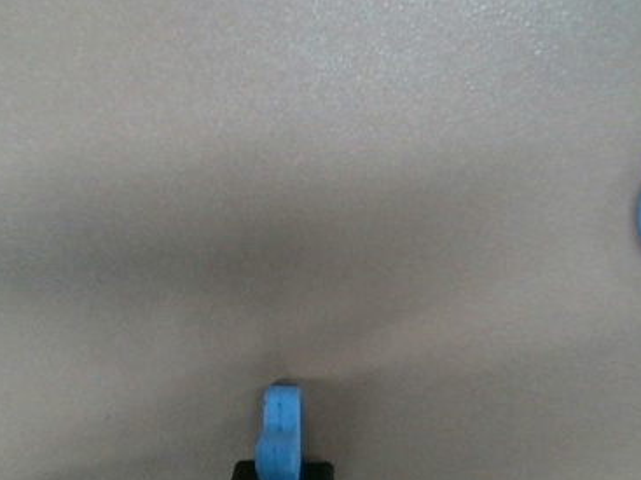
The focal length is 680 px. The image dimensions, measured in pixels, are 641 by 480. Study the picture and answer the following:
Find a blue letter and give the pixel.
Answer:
(278,435)

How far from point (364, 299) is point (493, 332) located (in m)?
0.030

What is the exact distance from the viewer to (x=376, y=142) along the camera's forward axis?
0.477 feet

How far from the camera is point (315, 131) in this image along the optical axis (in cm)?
14.5

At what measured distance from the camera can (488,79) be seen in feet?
0.467

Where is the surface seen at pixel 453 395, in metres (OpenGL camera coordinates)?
(0.031, -0.036, -0.155)

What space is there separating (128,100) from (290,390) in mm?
73

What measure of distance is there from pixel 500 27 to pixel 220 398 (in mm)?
103

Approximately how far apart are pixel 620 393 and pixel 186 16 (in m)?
0.128

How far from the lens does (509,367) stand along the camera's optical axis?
15.4 cm

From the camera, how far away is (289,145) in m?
0.146

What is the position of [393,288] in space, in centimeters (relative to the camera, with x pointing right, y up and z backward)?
(1.6, -1.1, -15.1)

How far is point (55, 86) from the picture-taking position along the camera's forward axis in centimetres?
14.5

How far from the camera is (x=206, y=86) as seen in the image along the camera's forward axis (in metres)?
0.144

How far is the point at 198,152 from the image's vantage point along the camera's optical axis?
14.7cm
